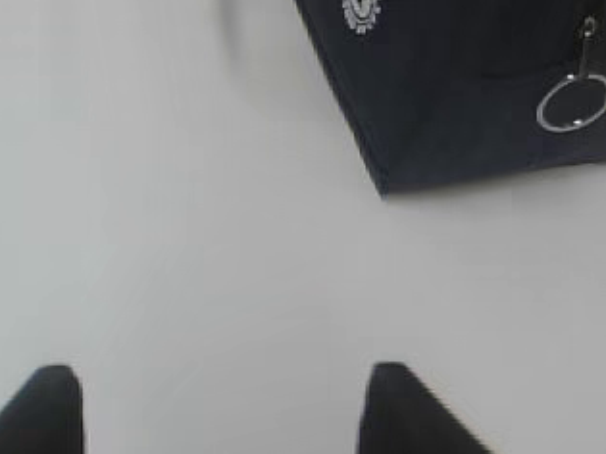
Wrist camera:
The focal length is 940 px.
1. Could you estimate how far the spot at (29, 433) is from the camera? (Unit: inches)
About 3.8 in
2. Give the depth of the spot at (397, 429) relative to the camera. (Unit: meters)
About 0.102 m
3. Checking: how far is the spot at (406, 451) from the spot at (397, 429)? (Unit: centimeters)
About 0.5 cm
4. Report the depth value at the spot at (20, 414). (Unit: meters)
About 0.102 m
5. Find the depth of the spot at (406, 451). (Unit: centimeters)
About 9.8 cm
